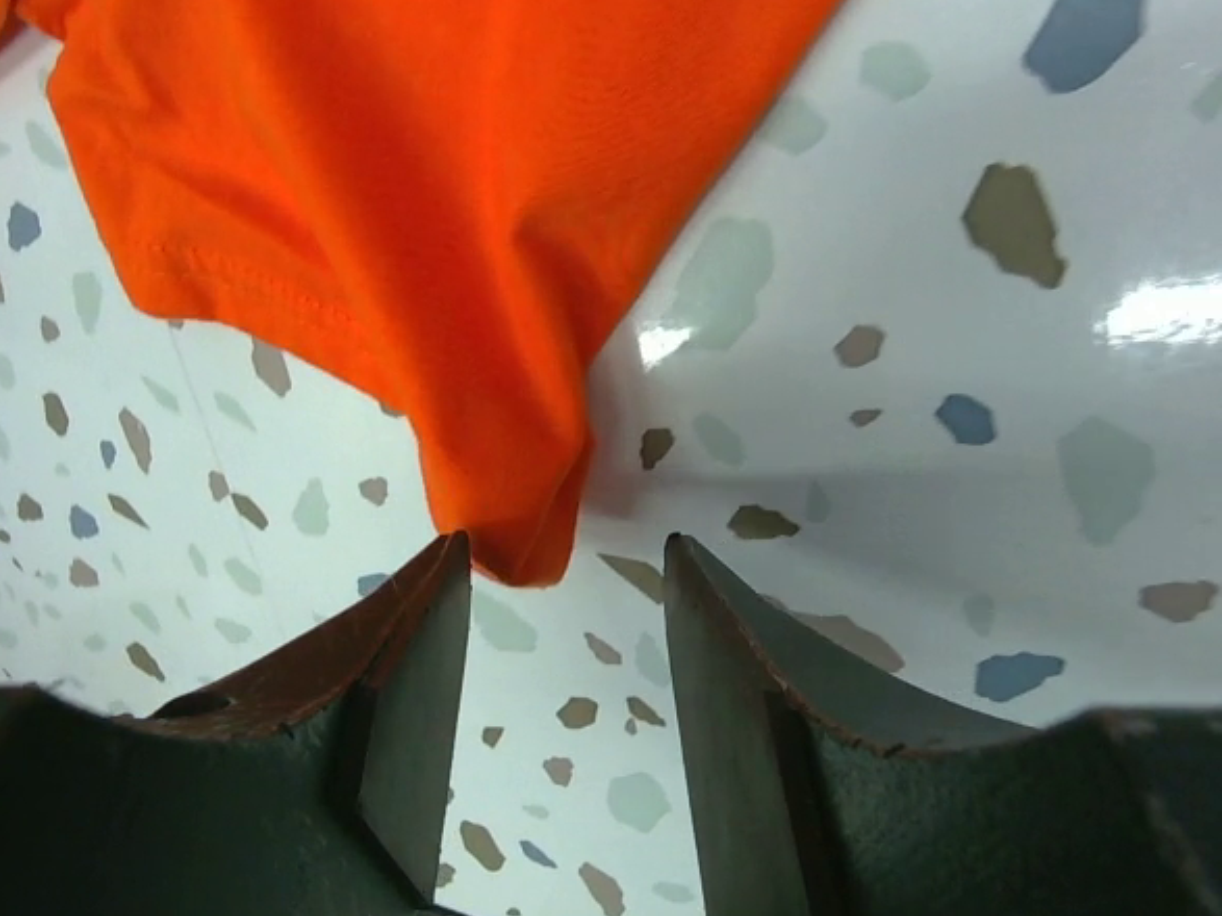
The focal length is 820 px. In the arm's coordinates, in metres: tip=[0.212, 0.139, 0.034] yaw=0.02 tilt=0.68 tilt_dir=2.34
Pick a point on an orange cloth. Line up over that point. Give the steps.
Orange cloth: pixel (415, 163)
Going straight down, the gripper lands at: (624, 501)
Offset right in the image ≈ -0.037 m
Offset up in the image ≈ 0.066 m
Image right, in the arm's axes = (cos(yaw), sin(yaw)) = (cos(0.02), sin(0.02)) = (1.000, 0.020)
Image up, in the arm's axes = (-sin(yaw), cos(yaw)) = (-0.020, 1.000)
Move = offset right × image right + offset up × image up = -0.037 × (1.000, 0.020) + 0.066 × (-0.020, 1.000) = (-0.038, 0.065) m
New position = tip + move = (0.212, 0.139) + (-0.038, 0.065) = (0.174, 0.204) m
Distance to move = √((-0.038)² + 0.065²) = 0.075 m
Already lined up (within 0.02 m)? 0.075 ≥ 0.02, so no
